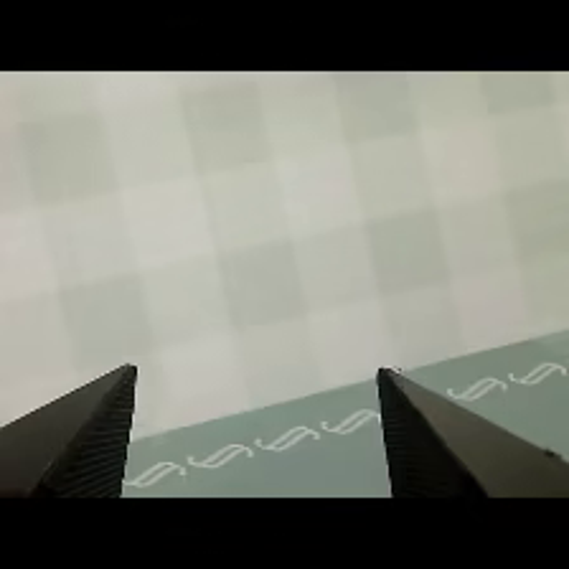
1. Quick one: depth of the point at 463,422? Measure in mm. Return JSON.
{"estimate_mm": 93}
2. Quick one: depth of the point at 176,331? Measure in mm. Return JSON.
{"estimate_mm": 308}
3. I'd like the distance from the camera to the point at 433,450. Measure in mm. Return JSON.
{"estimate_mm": 91}
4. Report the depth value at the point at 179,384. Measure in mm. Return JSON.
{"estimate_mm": 307}
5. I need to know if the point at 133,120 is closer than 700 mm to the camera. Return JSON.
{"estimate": true}
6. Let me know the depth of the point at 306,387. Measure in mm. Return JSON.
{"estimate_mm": 316}
